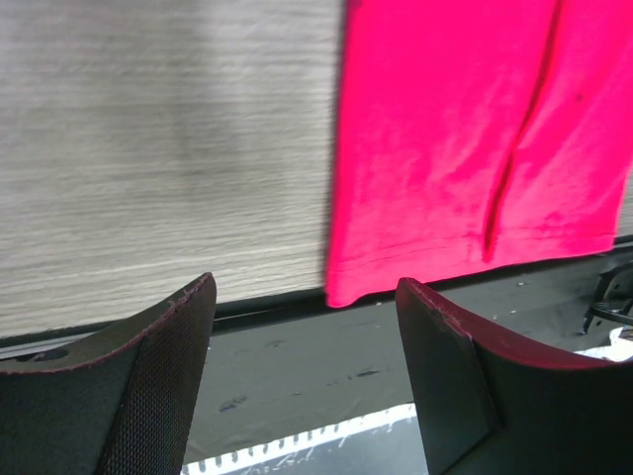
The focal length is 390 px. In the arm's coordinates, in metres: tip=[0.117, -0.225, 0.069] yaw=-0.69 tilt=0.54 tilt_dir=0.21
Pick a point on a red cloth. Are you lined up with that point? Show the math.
Red cloth: pixel (485, 153)
Where the gripper would land: (269, 227)
Error right in the image ≈ 0.125 m
Error up in the image ≈ 0.029 m
Image right, in the arm's axes = (cos(yaw), sin(yaw)) = (cos(-0.69), sin(-0.69)) = (0.771, -0.637)
Image up, in the arm's axes = (-sin(yaw), cos(yaw)) = (0.637, 0.771)
Move = error right · image right + error up · image up = 0.125 · (0.771, -0.637) + 0.029 · (0.637, 0.771) = (0.115, -0.057) m
Target = tip + move = (0.117, -0.225) + (0.115, -0.057) = (0.232, -0.282) m
Length of the move = √(0.115² + (-0.057)²) = 0.128 m
Lined up (within 0.02 m)? 0.128 ≥ 0.02, so no
